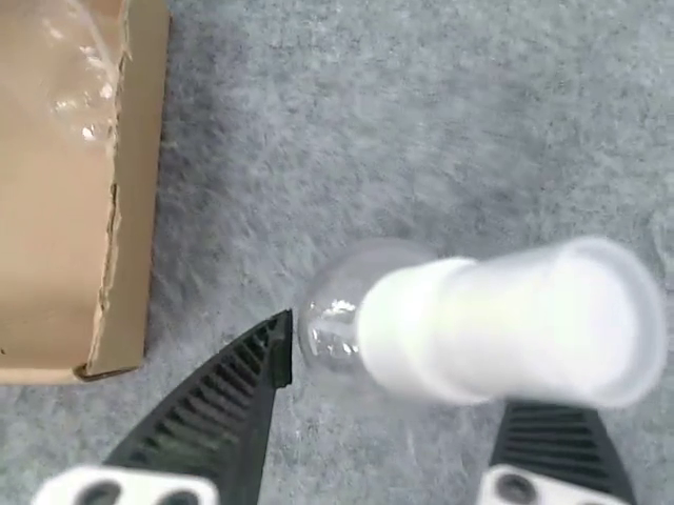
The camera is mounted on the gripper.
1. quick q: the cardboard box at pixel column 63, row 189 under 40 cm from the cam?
Yes.
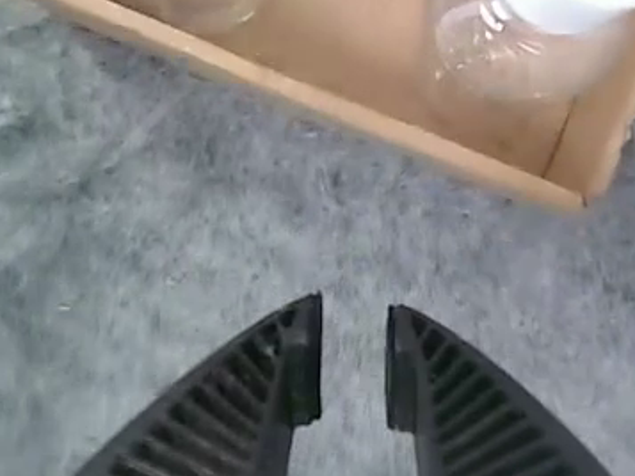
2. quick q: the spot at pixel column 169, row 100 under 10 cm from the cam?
No.
